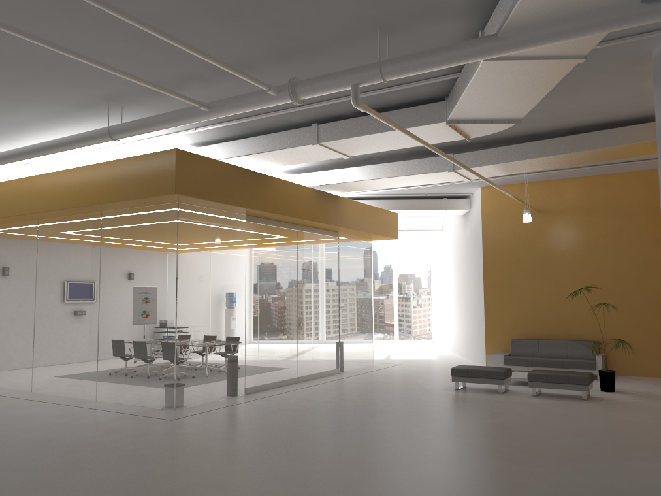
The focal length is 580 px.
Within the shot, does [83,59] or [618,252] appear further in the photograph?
[618,252]

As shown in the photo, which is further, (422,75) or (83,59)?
(422,75)

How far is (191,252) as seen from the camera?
9511 mm

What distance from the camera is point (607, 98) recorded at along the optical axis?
8.14 m

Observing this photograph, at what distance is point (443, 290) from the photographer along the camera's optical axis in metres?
20.1

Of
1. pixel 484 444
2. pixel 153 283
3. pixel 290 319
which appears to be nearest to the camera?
pixel 484 444

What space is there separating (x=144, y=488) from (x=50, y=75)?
16.5 feet

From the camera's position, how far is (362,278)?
575 inches

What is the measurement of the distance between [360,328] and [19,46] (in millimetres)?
9974

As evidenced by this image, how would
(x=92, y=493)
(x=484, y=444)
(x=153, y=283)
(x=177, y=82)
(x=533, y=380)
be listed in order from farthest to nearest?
1. (x=533, y=380)
2. (x=153, y=283)
3. (x=177, y=82)
4. (x=484, y=444)
5. (x=92, y=493)

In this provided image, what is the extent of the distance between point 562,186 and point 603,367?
13.8 feet

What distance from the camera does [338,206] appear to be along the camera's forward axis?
41.8ft

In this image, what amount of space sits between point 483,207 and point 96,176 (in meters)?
9.19

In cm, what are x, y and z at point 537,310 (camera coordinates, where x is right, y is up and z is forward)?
(489, -148, 1373)

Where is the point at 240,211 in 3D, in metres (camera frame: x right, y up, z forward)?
(-1.61, 0.65, 10.33)

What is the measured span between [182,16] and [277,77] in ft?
5.86

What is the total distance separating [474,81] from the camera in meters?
6.40

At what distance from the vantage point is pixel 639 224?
1276cm

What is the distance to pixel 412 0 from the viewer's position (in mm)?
5430

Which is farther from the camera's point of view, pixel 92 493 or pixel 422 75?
pixel 422 75

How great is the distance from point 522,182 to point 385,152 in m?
4.70

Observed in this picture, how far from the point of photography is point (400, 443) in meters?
6.92

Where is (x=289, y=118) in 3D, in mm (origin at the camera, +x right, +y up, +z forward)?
(-632, 2000, 8953)
